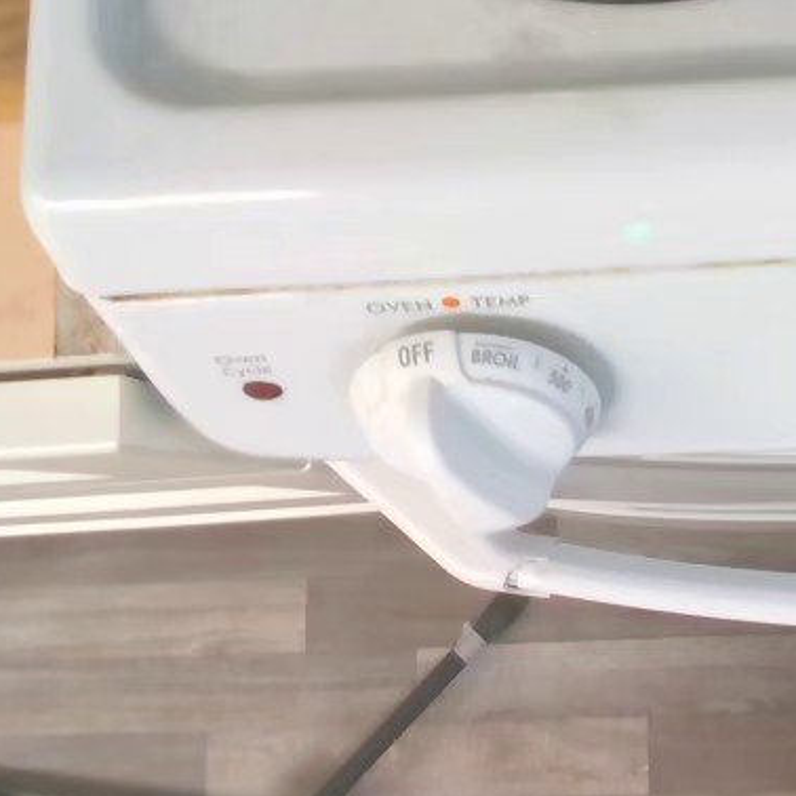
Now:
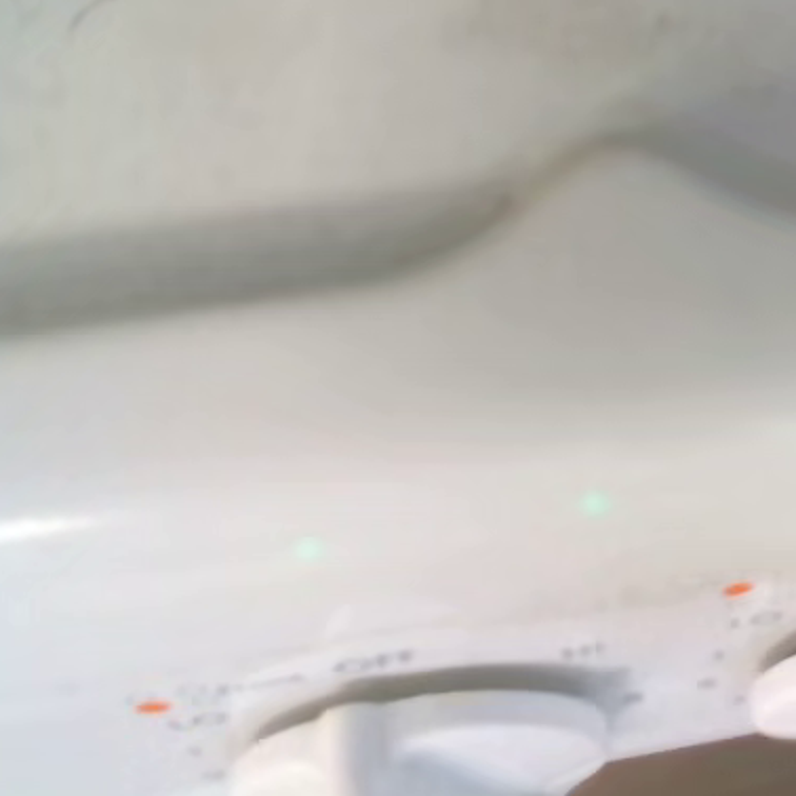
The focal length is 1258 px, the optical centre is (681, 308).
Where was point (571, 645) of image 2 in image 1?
out of view
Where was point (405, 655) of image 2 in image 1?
out of view
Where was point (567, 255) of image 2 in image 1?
out of view
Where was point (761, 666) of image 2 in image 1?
out of view
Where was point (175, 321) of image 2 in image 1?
out of view
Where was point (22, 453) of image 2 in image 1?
out of view
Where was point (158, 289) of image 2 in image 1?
out of view
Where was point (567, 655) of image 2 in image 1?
out of view
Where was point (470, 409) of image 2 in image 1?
out of view
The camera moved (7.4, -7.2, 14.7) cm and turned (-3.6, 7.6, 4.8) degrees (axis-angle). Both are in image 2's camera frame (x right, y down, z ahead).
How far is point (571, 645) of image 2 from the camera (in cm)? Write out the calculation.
In image 1: out of view, so can't triangulate
Depth ≈ 15.8 cm
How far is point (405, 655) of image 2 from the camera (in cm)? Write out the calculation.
In image 1: out of view, so can't triangulate
Depth ≈ 15.0 cm
